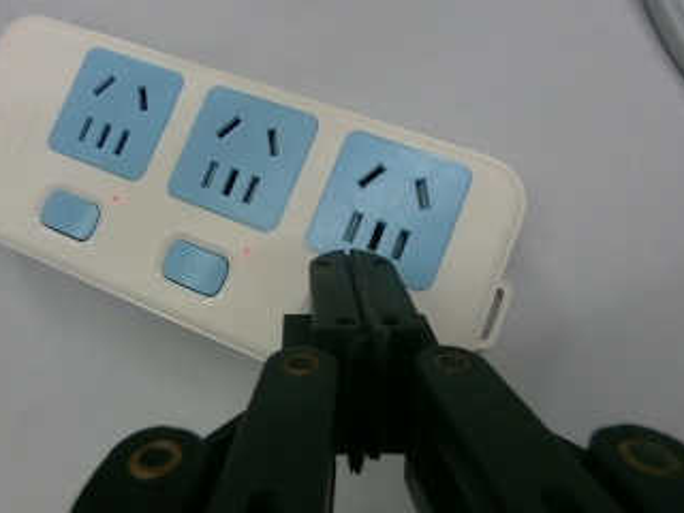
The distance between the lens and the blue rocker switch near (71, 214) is 12.9 cm.
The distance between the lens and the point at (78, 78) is 13.4 cm.
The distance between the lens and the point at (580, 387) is 13.8 cm.
